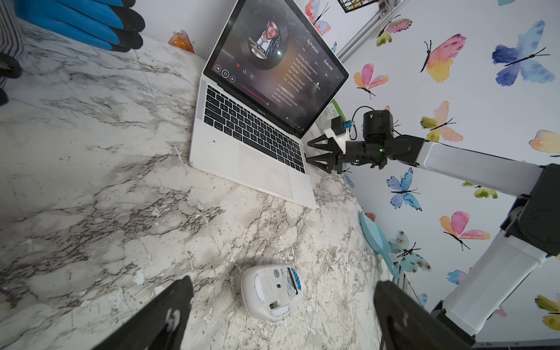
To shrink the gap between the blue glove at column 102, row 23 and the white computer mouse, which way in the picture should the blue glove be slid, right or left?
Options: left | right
right
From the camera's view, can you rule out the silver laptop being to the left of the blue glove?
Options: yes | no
yes
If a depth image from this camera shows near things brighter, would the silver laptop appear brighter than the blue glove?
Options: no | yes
no
